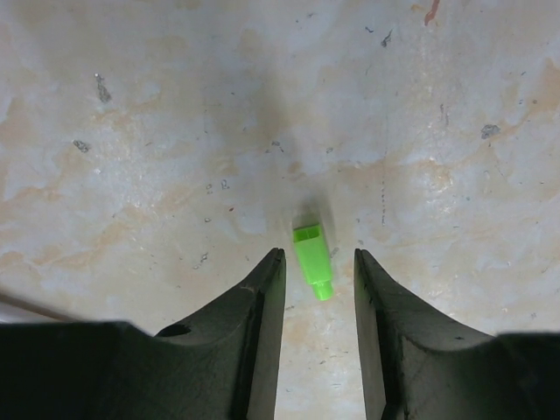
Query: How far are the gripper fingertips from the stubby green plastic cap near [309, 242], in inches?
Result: 0.6 in
